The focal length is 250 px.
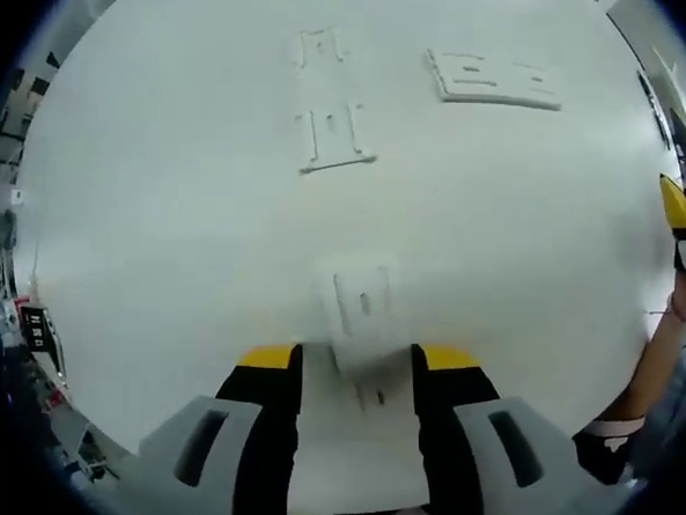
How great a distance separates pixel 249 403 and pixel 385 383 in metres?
0.080

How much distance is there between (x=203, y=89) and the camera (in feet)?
0.452

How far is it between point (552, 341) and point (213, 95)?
12.06 inches

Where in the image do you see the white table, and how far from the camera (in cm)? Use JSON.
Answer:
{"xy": [148, 241], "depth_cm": 14.6}

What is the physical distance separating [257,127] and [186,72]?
0.424 feet

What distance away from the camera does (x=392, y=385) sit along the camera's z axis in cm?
12.0

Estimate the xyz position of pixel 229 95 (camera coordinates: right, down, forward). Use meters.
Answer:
(-0.085, -0.117, 0.135)

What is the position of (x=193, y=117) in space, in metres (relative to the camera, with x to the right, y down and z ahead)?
(-0.118, -0.106, 0.139)

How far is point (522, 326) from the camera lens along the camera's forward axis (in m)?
0.116

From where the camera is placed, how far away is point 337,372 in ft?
0.400

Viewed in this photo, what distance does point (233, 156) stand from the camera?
0.441 feet

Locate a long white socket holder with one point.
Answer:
(332,102)

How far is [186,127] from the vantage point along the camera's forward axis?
13.9 cm

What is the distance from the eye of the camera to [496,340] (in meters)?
0.118

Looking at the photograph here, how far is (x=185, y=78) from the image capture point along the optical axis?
0.140 meters

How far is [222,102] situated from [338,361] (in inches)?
7.45

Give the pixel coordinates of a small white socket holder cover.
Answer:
[363,310]
